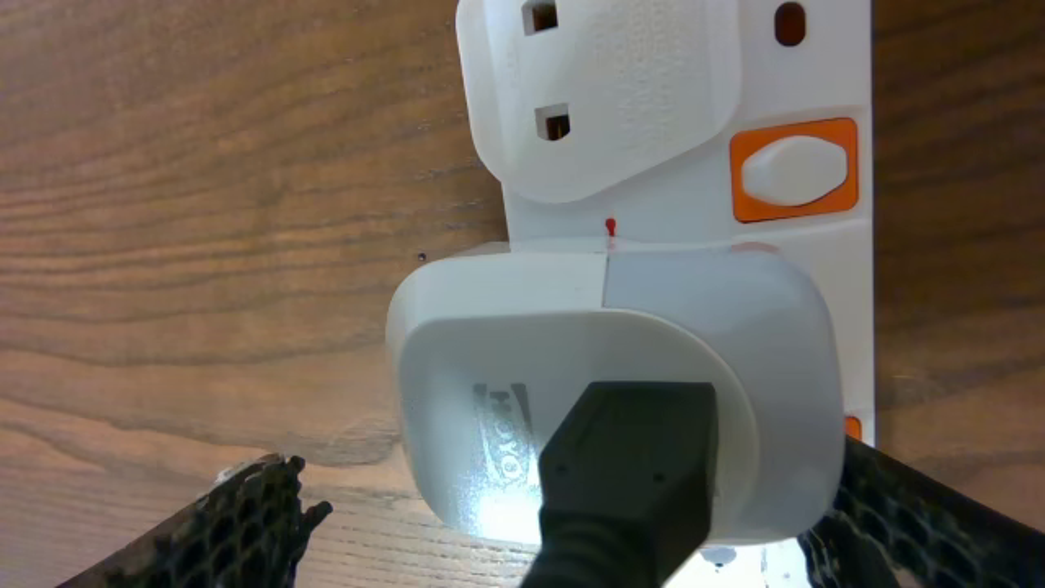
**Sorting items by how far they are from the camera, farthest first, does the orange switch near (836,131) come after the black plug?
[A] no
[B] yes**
A

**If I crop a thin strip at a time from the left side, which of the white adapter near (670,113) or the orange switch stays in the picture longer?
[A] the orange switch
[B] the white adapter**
A

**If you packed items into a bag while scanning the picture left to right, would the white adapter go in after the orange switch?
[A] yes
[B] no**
B

